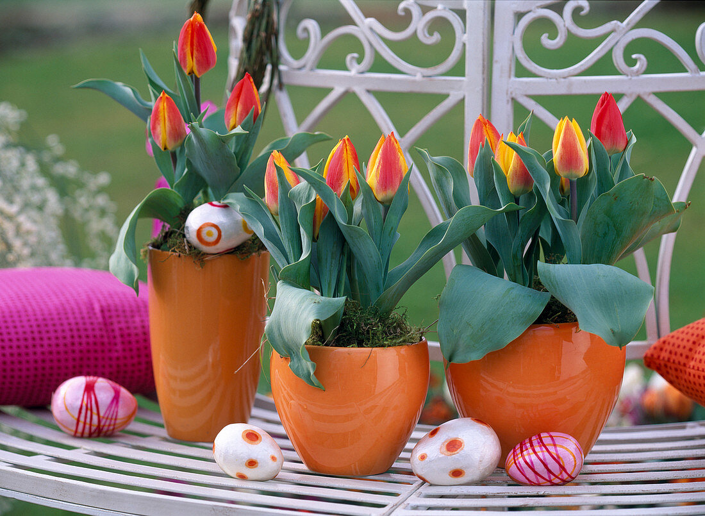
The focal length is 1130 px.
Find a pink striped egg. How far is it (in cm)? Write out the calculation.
Position in the image: (92, 407)
Opposite edges: (51, 404), (136, 409)
Size in the image = √((136 - 51)² + (409 - 404)²) = 85 px
Physical size ≈ 6.7 cm
Depth = focal length × physical size / size in the image = 1130 × 6.7 / 85 = 89.1 cm
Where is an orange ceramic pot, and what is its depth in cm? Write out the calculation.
Position in the image: (205, 339)
Opposite edges: (201, 440), (209, 260)
Size in the image = √((209 - 201)² + (440 - 260)²) = 180 px
Physical size ≈ 14.1 cm
Depth = focal length × physical size / size in the image = 1130 × 14.1 / 180 = 88.5 cm
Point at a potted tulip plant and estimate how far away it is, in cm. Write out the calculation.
Position in the image: (199, 238)
Opposite edges: (195, 13), (206, 439)
Size in the image = √((206 - 195)² + (439 - 13)²) = 426 px
Physical size ≈ 33.0 cm
Depth = focal length × physical size / size in the image = 1130 × 33.0 / 426 = 87.5 cm
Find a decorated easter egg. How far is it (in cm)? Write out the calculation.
Position in the image: (457, 453)
Opposite edges: (411, 465), (498, 442)
Size in the image = √((498 - 411)² + (465 - 442)²) = 90 px
Physical size ≈ 6.2 cm
Depth = focal length × physical size / size in the image = 1130 × 6.2 / 90 = 77.8 cm
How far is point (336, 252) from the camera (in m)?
0.783
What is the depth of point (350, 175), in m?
0.769
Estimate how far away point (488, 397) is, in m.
0.797
